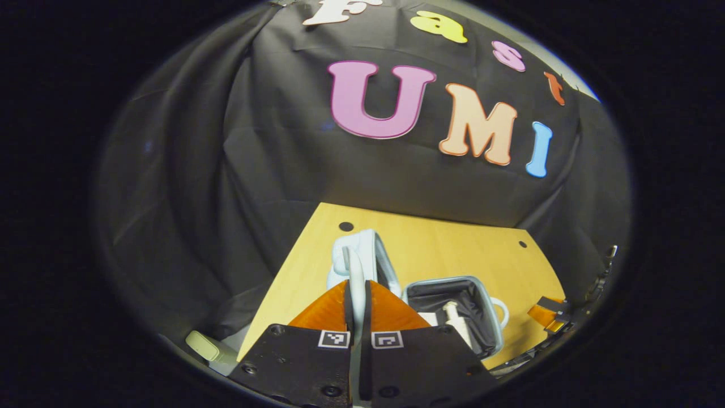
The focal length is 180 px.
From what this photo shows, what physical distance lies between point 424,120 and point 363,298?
22.57 inches

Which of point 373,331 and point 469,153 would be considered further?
point 469,153

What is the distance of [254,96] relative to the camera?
1.465ft

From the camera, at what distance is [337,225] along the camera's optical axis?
0.636 m

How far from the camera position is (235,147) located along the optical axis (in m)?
0.530

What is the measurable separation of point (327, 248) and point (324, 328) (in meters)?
0.479

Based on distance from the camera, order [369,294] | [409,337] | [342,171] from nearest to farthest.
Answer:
[409,337]
[369,294]
[342,171]

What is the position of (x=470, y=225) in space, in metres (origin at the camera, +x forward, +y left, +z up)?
(0.711, -0.487, -0.092)

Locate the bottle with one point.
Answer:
[456, 322]

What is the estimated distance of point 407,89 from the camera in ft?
1.383

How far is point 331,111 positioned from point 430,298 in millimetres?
671

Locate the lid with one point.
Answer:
(362, 255)

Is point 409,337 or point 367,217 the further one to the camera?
point 367,217

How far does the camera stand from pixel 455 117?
18.37 inches

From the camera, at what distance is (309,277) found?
428 millimetres

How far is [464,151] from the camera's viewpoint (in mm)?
536

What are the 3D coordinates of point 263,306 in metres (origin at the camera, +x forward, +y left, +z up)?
(0.319, 0.234, -0.266)

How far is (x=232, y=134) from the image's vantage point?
50.0 centimetres

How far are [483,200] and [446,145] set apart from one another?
1.075 ft
